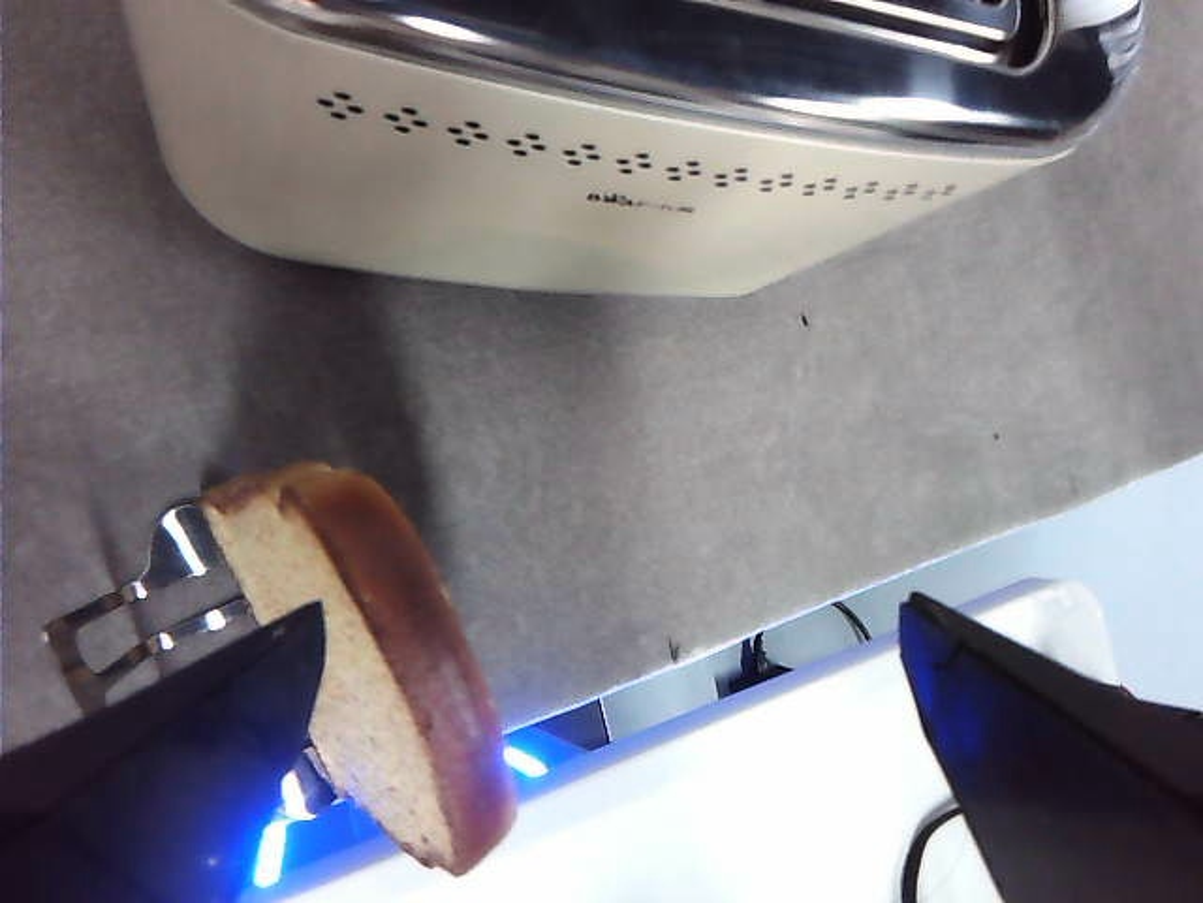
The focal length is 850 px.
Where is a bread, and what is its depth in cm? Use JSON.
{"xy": [406, 732], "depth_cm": 9.7}
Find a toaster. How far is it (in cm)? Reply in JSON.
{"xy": [557, 145], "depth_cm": 19.5}
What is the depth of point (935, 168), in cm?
22.0
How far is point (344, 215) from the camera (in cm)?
24.3
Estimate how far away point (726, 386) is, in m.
0.381
